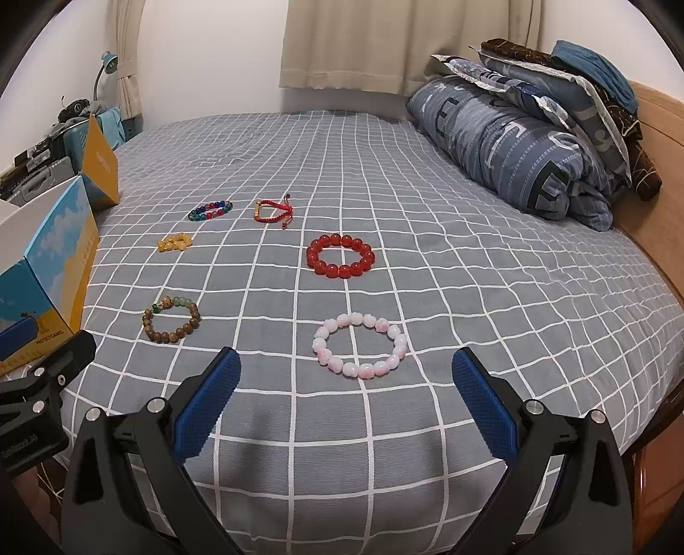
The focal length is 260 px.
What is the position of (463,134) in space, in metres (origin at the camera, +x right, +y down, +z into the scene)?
(0.331, -0.418, 0.636)

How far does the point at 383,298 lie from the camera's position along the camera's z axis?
258mm

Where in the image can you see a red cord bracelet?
(273,211)

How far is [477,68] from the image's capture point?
0.578m

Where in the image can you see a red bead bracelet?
(340,255)

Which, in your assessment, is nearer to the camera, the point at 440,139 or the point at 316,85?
the point at 440,139

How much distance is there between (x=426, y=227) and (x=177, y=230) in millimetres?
365

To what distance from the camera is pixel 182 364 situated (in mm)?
169

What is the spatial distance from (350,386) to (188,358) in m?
0.131

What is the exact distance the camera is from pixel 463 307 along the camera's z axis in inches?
9.98

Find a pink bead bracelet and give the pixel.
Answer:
[360, 345]

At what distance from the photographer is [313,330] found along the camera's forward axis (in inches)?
8.65

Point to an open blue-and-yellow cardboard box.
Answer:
(40, 273)

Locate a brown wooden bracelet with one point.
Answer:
(172, 318)

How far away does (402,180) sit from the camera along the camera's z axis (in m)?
0.567

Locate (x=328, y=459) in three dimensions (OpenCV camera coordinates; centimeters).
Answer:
(-1.3, 11.0, 13.2)

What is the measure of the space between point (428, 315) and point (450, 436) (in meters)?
0.122

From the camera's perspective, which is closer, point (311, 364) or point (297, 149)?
point (311, 364)

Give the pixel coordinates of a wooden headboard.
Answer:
(657, 228)

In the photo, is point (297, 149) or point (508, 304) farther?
point (297, 149)

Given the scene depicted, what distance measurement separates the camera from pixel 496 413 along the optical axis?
69mm

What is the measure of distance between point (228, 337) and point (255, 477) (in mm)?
118

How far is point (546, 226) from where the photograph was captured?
1.397 ft
